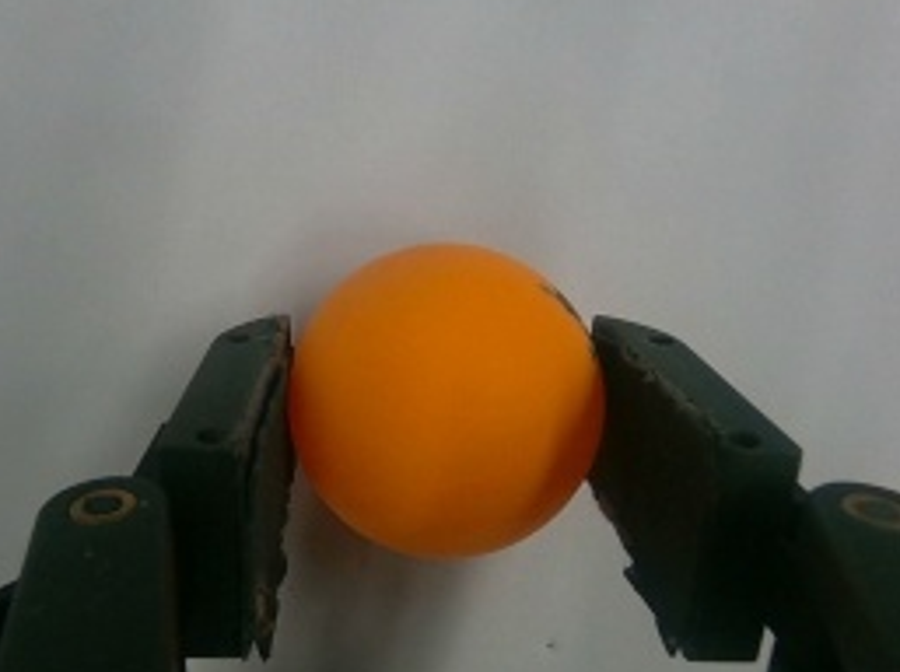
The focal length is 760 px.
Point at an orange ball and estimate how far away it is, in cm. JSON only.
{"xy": [442, 400], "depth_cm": 7.7}
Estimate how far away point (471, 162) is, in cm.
12.4
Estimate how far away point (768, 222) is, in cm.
12.9
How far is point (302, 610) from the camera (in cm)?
12.0
